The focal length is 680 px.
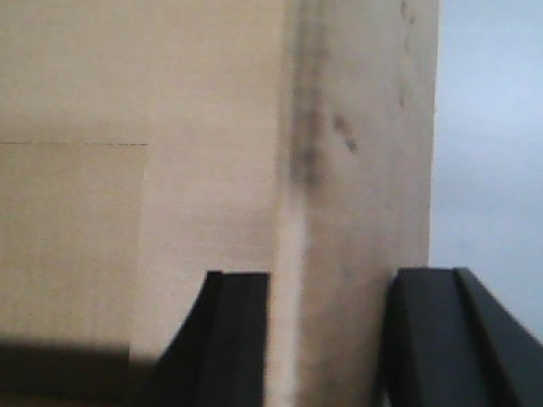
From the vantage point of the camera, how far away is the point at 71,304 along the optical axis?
14.18 inches

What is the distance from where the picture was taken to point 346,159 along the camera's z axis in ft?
0.27

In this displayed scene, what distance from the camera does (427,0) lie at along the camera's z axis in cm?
15.6

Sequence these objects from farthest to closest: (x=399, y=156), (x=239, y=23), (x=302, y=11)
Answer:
(x=239, y=23)
(x=399, y=156)
(x=302, y=11)

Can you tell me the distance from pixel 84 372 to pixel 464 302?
29.0cm

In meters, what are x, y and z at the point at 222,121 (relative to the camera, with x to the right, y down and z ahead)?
(-0.023, -0.039, 0.323)

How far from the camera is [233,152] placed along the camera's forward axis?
12.58 inches

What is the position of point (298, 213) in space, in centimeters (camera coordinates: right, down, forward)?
(0.3, 0.1, 7.3)

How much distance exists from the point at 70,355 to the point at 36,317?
0.03 m

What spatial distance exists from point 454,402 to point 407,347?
1.1cm

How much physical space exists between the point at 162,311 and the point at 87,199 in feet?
0.27

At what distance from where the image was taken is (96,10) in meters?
0.37

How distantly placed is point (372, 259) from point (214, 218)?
0.22 metres

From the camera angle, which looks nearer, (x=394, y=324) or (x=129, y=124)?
(x=394, y=324)

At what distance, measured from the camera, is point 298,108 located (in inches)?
2.88

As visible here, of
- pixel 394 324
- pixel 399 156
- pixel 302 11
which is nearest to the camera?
pixel 302 11

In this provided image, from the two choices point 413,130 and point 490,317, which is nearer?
point 490,317

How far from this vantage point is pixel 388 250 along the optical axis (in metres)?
0.11

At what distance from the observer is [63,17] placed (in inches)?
15.03

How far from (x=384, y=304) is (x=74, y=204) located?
0.960 feet

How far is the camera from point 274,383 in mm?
77

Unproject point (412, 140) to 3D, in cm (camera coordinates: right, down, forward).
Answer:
(3.0, -1.3, 14.2)

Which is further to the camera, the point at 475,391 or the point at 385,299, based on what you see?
the point at 385,299
